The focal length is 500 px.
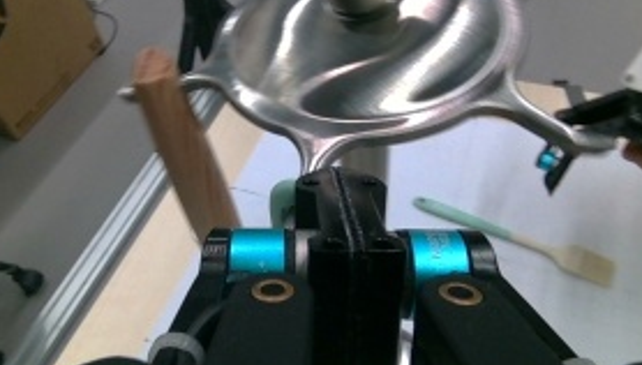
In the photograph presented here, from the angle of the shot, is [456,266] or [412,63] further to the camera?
[412,63]

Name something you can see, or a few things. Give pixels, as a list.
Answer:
- wooden handle (183, 158)

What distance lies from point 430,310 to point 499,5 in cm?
9.6

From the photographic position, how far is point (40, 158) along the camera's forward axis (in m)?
1.515

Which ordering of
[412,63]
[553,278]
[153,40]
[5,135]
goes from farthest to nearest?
1. [153,40]
2. [5,135]
3. [553,278]
4. [412,63]

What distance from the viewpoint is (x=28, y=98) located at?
157.1 centimetres

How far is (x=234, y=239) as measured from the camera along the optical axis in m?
0.092

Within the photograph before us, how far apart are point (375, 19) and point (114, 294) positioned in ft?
1.641

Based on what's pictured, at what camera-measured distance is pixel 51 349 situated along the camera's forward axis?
44.35 inches

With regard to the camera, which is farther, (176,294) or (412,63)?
(176,294)

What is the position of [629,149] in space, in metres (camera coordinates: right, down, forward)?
(0.268, -0.029, 0.454)

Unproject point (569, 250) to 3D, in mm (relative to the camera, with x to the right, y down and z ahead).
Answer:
(251, 69, 524)

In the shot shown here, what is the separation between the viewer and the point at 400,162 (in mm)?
612

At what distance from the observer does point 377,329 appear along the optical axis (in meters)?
0.089

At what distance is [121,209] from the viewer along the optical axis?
1.350 m

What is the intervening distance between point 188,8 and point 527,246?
3.953 feet

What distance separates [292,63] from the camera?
137 mm
